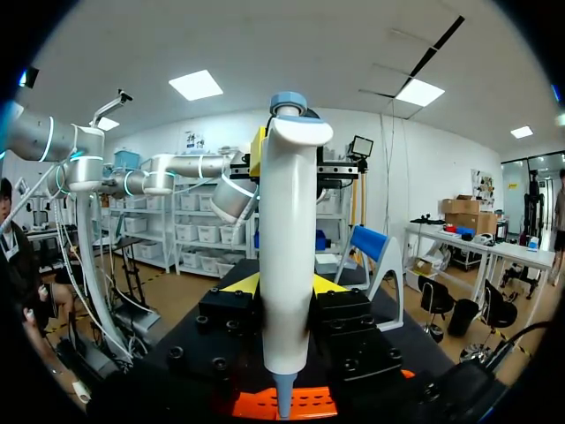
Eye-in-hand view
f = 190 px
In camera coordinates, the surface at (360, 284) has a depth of 666 millimetres.
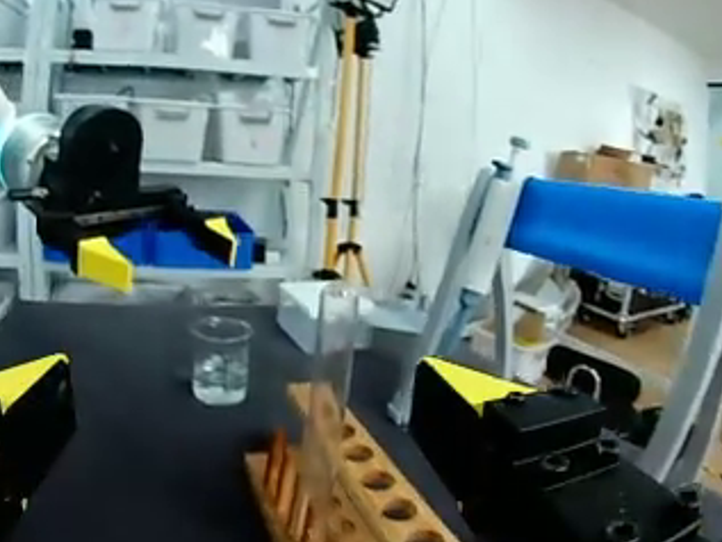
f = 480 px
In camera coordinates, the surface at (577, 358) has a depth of 1190 millimetres.
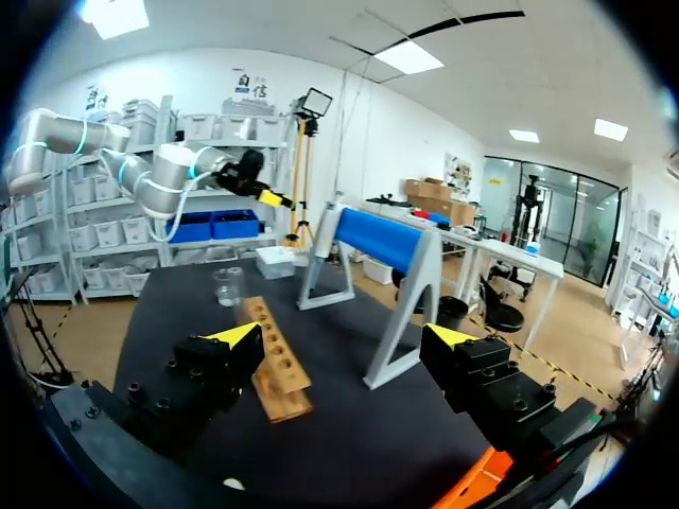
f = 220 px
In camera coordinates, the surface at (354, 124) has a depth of 2676 millimetres.
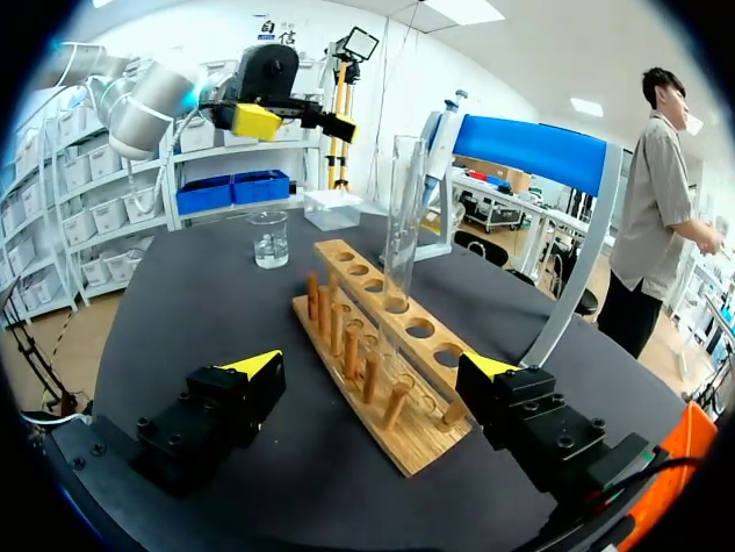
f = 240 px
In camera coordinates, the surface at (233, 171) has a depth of 1818 millimetres.
